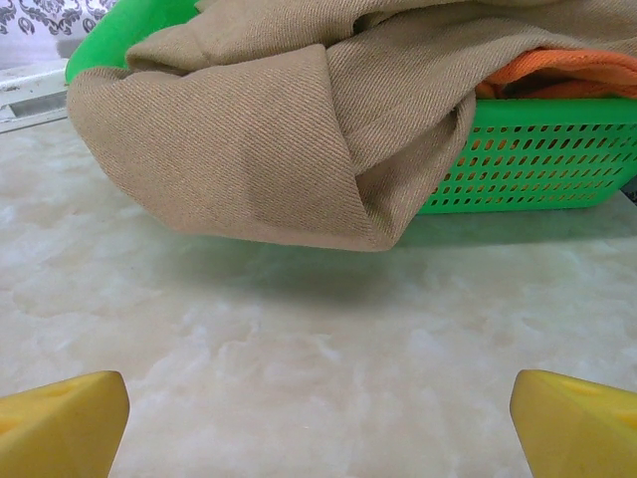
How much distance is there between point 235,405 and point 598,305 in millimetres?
203

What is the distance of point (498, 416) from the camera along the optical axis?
17.3cm

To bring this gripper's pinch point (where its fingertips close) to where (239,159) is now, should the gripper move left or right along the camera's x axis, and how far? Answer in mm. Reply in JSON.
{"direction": "left", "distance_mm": 29}

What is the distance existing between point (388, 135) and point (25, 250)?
0.223 meters

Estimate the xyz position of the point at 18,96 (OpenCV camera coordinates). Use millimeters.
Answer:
(-241, -118, 311)

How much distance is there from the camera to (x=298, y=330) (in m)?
0.201

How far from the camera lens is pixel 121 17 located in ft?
0.786

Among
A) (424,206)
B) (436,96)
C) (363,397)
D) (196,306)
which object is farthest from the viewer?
(424,206)

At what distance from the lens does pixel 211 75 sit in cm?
14.9

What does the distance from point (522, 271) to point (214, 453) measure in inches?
7.64

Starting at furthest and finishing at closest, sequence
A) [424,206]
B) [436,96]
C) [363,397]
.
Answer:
[424,206] → [363,397] → [436,96]

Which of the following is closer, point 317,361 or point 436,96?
point 436,96

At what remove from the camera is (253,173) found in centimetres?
14.4

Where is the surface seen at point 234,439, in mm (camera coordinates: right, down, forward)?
(-35, 82, 163)

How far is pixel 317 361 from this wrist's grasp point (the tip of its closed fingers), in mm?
98

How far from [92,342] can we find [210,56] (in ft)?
0.484

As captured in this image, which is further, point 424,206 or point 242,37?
point 424,206

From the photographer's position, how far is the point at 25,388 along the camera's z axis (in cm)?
17.4

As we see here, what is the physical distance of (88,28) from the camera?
38.4 cm

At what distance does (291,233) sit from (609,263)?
0.210 meters

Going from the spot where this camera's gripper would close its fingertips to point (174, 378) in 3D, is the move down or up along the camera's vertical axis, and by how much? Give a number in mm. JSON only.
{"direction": "down", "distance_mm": 28}

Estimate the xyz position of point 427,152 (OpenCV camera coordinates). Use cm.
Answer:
(4.4, -3.7, 15.9)

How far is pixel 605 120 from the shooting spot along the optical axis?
0.179 m

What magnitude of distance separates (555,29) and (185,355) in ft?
0.739

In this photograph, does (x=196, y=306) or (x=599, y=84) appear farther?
(x=196, y=306)

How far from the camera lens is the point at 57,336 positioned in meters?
0.194

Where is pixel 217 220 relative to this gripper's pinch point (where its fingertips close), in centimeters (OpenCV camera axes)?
(-4.2, -4.5, 6.7)
